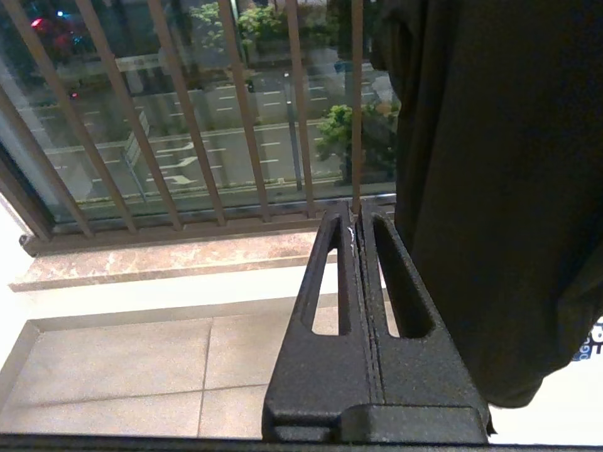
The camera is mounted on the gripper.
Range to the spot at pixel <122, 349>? around 125.7 cm
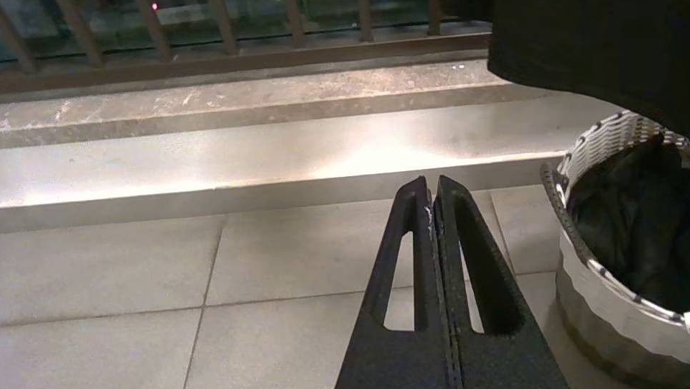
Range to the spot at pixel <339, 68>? around 89.4 cm
